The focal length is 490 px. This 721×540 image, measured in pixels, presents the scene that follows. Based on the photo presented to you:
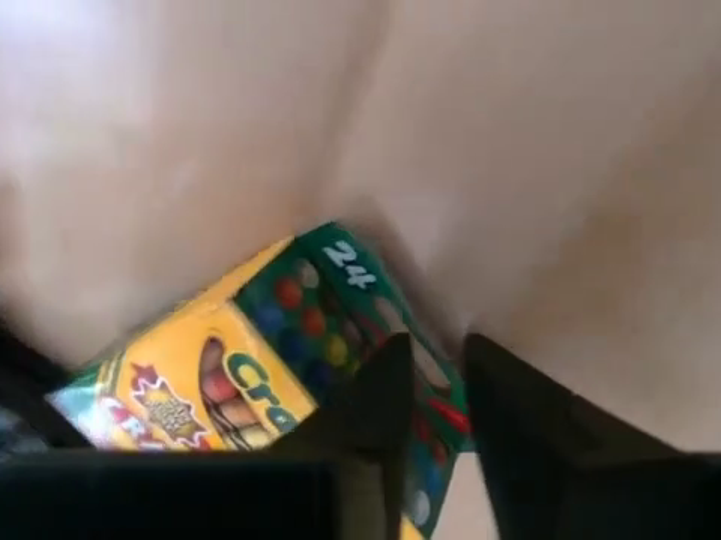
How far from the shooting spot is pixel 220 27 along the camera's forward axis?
92 millimetres

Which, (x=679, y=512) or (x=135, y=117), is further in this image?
(x=135, y=117)

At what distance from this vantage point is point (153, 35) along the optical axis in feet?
0.33

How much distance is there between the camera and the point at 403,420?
0.08 meters

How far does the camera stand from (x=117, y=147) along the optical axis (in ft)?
0.39

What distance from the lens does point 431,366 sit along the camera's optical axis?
4.07 inches

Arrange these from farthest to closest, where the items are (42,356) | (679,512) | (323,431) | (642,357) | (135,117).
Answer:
(42,356), (135,117), (642,357), (323,431), (679,512)

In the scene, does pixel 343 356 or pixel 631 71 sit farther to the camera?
pixel 343 356

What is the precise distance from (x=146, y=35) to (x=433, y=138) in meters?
0.06

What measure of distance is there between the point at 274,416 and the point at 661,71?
8.3 centimetres

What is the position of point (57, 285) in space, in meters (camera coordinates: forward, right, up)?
(0.165, -0.098, -0.005)

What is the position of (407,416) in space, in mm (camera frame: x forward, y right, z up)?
(85, 8, -26)

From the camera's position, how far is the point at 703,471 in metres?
0.03

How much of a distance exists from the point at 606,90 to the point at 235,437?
8.8 centimetres

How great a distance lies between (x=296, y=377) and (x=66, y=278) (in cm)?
11.2

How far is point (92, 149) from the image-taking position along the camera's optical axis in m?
0.12

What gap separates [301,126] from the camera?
0.10 metres

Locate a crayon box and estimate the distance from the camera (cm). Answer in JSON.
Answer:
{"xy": [256, 360], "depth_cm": 8.7}
